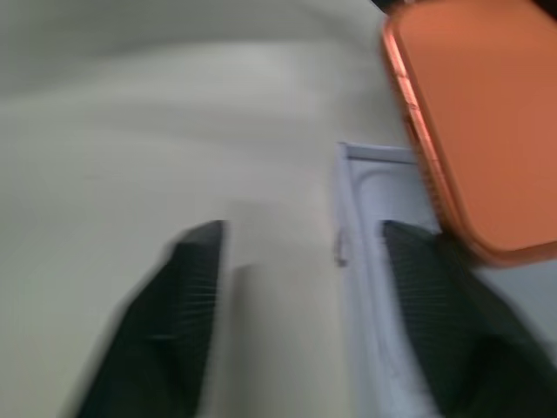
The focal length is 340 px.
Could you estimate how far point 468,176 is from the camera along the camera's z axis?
81 millimetres

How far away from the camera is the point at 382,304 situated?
0.377ft

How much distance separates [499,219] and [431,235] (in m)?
0.015

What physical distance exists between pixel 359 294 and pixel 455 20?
0.287 feet

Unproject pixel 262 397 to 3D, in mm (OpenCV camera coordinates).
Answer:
(-3, 52, 94)

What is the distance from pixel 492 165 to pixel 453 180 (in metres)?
0.011

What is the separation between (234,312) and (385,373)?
4.9 centimetres

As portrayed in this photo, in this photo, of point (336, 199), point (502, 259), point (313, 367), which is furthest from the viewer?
point (336, 199)

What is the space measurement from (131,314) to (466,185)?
7.8 cm

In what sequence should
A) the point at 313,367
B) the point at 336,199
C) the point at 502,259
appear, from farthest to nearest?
the point at 336,199
the point at 313,367
the point at 502,259

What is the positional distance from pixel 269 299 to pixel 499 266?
6.5 centimetres

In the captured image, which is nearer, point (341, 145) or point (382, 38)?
point (382, 38)

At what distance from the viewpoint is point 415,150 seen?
87mm

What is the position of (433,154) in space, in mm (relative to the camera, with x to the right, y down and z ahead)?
(39, -13, 83)

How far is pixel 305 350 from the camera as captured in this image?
105mm

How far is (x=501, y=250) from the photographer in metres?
0.076

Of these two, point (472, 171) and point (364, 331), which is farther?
point (364, 331)

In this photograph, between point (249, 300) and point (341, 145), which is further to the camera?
point (341, 145)

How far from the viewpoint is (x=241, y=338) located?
0.103 metres

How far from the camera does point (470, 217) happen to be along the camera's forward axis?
0.078 m

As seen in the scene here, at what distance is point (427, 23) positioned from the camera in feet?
0.311

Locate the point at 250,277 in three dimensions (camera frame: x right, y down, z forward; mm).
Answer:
(-8, 23, 114)

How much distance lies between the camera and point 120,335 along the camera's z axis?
6.4 centimetres
